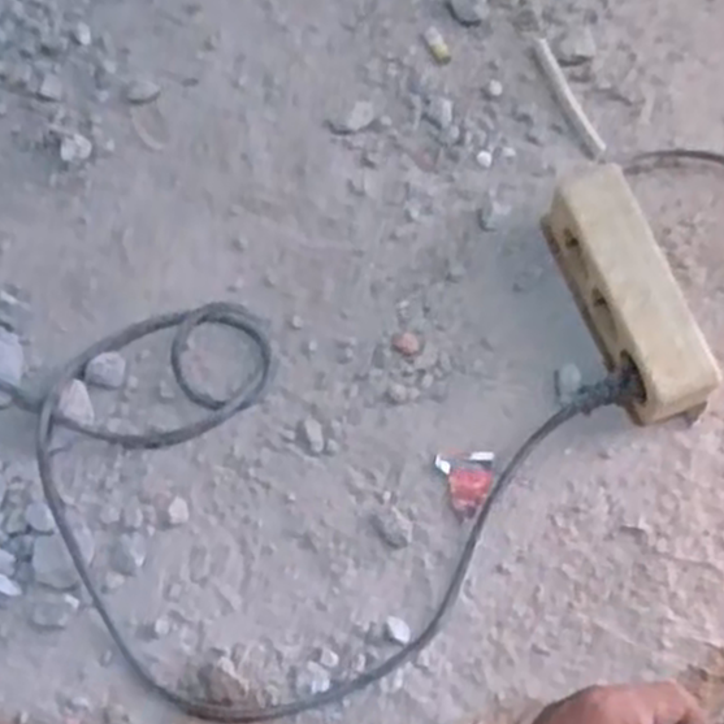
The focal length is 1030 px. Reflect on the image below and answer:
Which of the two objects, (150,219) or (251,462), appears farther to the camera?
(150,219)

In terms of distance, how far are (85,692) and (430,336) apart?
1.035 feet

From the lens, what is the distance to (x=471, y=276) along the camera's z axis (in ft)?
2.34

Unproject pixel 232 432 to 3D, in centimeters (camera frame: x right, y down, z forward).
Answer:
(-8.4, 4.6, 66.0)

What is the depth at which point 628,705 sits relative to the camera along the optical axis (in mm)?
415

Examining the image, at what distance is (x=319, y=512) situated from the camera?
645 mm

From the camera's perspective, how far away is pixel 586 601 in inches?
24.99

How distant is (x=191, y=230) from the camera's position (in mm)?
722

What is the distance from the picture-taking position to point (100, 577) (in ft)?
2.00

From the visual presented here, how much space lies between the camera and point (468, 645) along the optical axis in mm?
615

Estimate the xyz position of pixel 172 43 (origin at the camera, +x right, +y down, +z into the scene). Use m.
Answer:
(-0.139, -0.226, 0.782)

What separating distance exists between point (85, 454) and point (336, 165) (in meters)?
0.27

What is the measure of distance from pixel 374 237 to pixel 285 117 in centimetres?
11.5

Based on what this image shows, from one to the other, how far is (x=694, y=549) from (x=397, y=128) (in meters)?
0.35

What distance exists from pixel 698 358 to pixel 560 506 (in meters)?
0.12

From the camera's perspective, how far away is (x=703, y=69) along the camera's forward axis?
0.81 m

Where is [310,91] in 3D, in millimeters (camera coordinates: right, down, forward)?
(-38, -187, 768)

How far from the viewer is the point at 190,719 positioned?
58.5 centimetres
